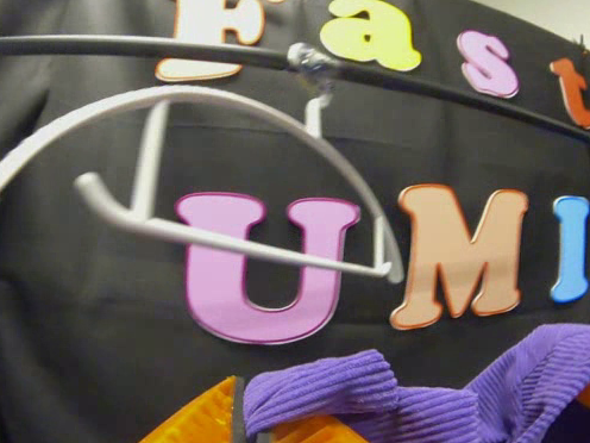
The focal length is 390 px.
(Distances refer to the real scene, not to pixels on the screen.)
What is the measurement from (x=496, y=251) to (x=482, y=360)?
0.248 m

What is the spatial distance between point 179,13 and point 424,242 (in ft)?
2.306

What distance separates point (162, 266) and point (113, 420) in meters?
0.335

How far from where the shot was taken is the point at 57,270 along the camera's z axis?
53.2 cm

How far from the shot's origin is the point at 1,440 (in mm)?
433

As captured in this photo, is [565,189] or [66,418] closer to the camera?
[66,418]

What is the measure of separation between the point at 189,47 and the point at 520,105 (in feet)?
2.801

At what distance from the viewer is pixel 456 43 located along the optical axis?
77.5cm

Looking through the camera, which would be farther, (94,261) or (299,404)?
(94,261)

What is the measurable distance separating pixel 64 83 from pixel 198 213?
1.244 feet

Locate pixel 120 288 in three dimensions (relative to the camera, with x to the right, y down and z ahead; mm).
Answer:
(-279, 128, 561)

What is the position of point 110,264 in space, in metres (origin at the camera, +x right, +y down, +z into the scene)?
(-0.297, 0.084, 0.561)

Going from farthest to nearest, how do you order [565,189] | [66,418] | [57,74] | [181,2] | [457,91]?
1. [565,189]
2. [181,2]
3. [57,74]
4. [66,418]
5. [457,91]

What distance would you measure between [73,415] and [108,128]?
0.587 meters

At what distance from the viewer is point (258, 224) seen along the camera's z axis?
633 mm

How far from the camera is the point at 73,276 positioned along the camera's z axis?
53.9 centimetres

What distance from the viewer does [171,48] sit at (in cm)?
23.8

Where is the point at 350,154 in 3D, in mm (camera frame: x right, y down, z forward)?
(100, -134, 662)

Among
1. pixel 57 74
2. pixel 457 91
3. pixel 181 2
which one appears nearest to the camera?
pixel 457 91

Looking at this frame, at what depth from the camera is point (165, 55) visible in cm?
24.0

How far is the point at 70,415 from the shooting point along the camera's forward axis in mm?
500

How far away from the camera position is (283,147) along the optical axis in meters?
0.651

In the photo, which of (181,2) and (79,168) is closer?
(79,168)
